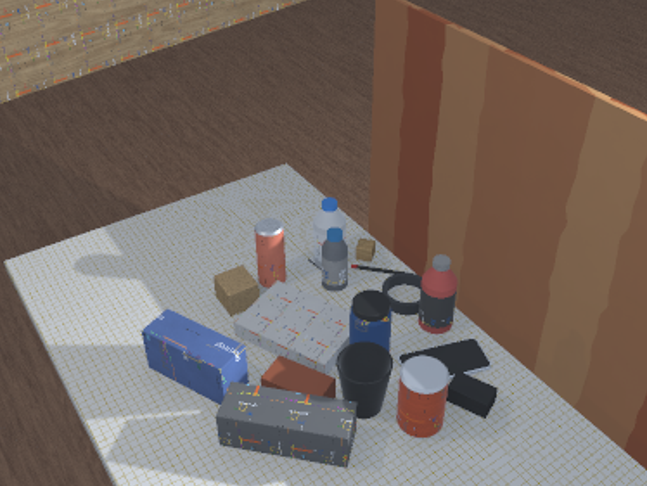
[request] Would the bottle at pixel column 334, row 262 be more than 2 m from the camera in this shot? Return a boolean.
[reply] False
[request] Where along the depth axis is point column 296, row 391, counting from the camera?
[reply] Roughly 1.2 m.
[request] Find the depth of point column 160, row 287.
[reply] Around 1.4 m.
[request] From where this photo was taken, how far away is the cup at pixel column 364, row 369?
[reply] Maybe 1.2 m.
